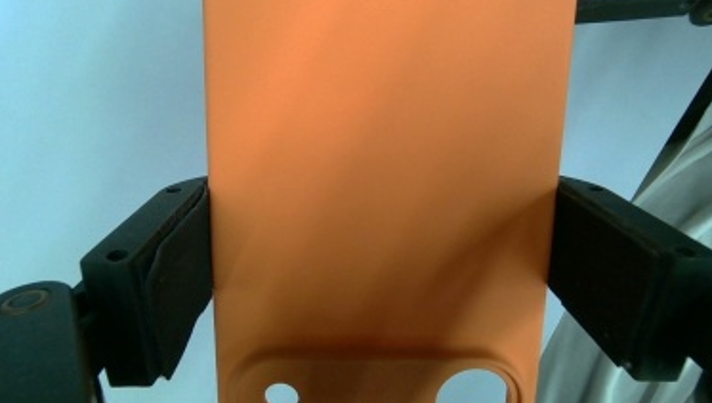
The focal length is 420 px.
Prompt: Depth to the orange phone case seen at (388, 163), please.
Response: 8.0 cm.

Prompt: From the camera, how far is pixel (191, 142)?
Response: 17.1 cm.

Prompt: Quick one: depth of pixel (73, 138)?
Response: 16.1 cm.

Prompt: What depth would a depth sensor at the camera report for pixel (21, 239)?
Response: 16.3 cm.

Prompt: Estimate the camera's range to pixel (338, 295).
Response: 8.4 cm.

